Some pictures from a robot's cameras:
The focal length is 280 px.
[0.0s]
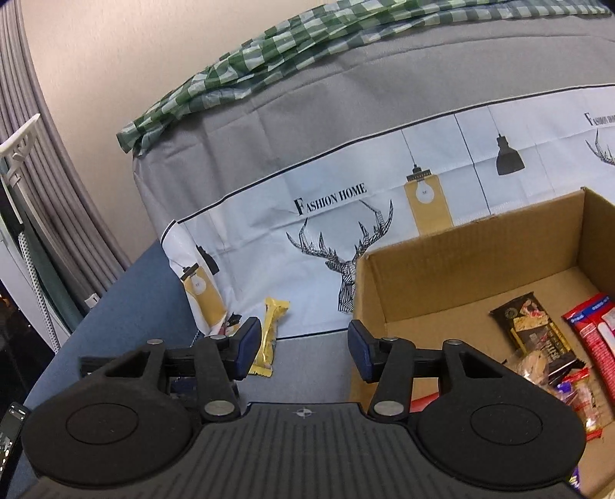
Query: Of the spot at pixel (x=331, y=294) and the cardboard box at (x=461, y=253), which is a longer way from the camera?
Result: The spot at pixel (x=331, y=294)
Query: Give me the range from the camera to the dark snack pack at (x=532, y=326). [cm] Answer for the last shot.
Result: 19.9 centimeters
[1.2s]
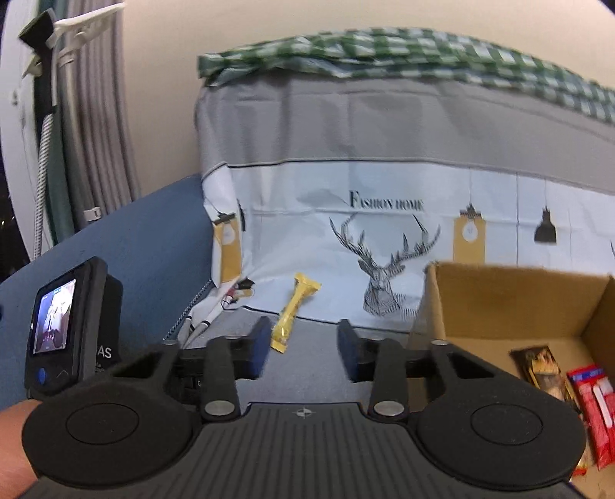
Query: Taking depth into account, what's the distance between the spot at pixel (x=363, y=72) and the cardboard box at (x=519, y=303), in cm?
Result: 43.1 centimeters
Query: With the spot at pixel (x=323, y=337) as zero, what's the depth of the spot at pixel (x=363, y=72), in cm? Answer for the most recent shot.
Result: 5.6 centimeters
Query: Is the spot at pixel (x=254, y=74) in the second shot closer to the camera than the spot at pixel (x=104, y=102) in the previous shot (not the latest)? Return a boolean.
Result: True
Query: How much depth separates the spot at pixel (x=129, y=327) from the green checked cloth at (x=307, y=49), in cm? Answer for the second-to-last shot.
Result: 5.2 centimeters
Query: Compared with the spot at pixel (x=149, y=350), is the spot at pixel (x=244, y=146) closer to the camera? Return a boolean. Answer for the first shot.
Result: False
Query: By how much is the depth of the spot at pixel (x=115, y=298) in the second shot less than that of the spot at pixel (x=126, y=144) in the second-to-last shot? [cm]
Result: 30.8 centimeters
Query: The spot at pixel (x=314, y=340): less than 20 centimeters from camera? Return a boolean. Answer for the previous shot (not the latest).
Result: False
